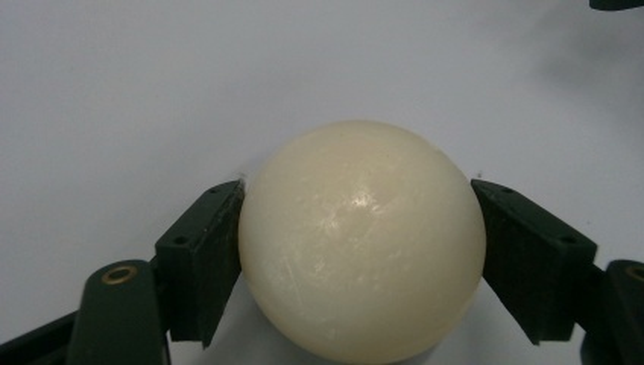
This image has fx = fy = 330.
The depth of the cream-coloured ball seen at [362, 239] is 0.07 meters.
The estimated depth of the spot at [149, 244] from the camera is 0.11 meters.
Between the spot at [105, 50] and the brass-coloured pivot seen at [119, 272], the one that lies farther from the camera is the spot at [105, 50].
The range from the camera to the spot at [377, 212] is 0.07 meters.
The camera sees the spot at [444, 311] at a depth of 0.07 meters.
